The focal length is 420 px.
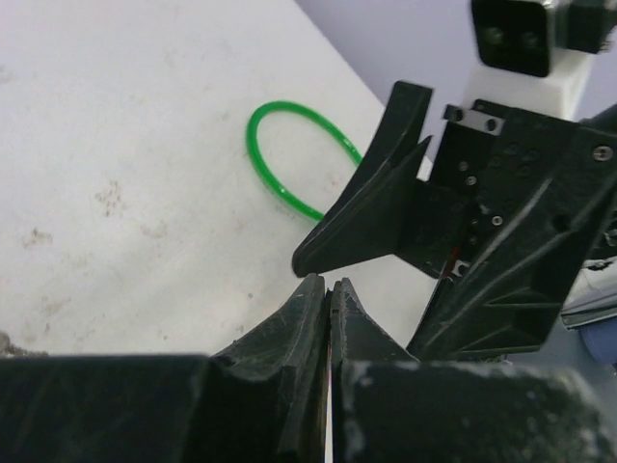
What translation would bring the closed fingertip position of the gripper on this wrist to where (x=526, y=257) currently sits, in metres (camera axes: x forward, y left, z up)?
(0.012, -0.080, 0.008)

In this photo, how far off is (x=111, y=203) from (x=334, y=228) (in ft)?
0.900

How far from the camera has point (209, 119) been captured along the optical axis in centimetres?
51.1

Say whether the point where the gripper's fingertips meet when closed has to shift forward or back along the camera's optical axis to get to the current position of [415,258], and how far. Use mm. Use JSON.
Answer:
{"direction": "forward", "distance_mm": 92}

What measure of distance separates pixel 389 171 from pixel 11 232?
30.3cm

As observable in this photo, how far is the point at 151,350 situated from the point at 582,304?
0.792m

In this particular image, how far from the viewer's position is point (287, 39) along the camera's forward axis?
0.681 metres

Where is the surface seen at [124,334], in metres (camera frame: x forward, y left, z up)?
(0.354, 0.149, -0.084)

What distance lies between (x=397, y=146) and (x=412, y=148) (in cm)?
1.1

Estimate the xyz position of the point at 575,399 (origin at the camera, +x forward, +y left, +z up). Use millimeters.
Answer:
(30, -20, -13)

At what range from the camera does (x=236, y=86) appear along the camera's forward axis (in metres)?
0.562

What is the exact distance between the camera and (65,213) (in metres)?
0.371

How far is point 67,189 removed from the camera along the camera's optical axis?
38.2cm

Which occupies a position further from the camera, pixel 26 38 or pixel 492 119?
pixel 26 38

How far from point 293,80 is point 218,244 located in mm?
323

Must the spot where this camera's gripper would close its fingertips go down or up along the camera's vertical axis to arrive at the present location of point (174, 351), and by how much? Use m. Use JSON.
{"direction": "down", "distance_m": 0.085}

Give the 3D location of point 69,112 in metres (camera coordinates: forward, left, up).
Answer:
(0.415, 0.225, 0.113)

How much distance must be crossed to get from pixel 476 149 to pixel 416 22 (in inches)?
23.00

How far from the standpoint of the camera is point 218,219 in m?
0.454

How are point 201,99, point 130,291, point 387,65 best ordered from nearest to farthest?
point 130,291 < point 201,99 < point 387,65

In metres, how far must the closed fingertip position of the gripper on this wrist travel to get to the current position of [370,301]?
0.391

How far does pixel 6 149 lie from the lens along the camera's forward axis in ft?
1.210

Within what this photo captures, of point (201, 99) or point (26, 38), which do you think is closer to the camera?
point (26, 38)

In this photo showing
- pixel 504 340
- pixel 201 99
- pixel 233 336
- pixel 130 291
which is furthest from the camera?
pixel 201 99

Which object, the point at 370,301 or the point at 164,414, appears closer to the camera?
the point at 164,414

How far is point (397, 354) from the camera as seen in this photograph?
0.080 metres

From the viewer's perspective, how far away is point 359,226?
21.5 cm
